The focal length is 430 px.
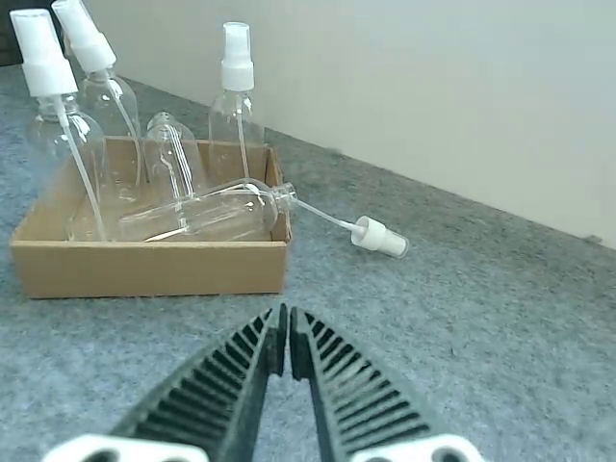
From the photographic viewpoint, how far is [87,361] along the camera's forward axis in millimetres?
227

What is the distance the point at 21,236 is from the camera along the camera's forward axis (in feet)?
0.81

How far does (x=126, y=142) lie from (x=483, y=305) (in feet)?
0.97

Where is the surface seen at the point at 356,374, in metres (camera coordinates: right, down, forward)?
(0.008, 0.032, 0.096)

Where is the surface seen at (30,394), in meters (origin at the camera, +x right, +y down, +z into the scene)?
(-0.138, 0.078, 0.207)

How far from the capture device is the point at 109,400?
0.21 m

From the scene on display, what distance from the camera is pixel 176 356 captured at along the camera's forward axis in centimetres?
23.6

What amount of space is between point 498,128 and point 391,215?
126 millimetres

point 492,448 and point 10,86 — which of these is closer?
point 492,448

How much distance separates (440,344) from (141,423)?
22.1 centimetres

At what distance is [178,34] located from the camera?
1.746 feet

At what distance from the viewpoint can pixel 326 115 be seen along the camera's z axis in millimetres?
478

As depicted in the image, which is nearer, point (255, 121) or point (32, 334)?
point (32, 334)

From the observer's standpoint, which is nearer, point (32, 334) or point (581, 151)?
point (32, 334)

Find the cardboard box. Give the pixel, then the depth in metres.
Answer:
(145, 270), 0.254 metres

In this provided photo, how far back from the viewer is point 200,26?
511 mm

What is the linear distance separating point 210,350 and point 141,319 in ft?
0.57

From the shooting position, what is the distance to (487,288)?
32.1 cm
